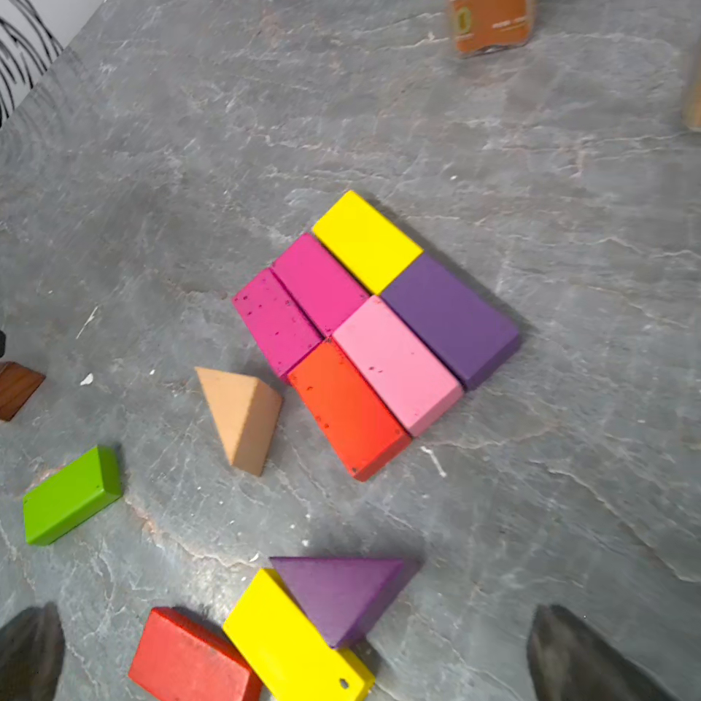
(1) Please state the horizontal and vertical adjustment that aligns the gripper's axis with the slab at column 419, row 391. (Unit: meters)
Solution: right: 0.053 m, then down: 0.023 m
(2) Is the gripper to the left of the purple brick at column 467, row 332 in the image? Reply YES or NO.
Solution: YES
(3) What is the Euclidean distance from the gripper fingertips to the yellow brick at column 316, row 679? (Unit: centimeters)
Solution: ~11.8 cm
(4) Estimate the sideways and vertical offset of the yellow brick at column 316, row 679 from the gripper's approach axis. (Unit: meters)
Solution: right: 0.008 m, then down: 0.104 m
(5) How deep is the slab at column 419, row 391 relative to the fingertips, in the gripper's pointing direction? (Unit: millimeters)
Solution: ~123 mm
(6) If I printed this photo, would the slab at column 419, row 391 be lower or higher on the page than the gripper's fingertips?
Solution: higher
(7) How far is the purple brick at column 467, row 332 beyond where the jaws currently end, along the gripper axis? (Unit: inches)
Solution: ~5.3 in
